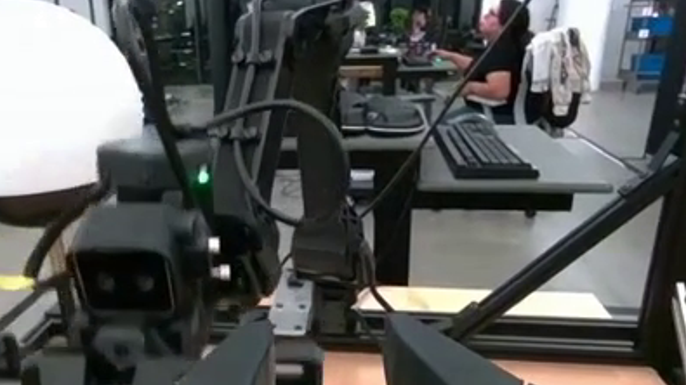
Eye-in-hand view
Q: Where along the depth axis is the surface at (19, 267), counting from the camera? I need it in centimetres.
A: 291.2
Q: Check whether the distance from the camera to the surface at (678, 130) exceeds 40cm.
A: yep
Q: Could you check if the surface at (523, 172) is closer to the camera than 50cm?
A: nope
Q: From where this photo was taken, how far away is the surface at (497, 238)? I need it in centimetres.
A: 341.7
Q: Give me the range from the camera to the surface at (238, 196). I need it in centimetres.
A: 39.1
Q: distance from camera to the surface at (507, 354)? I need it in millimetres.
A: 678
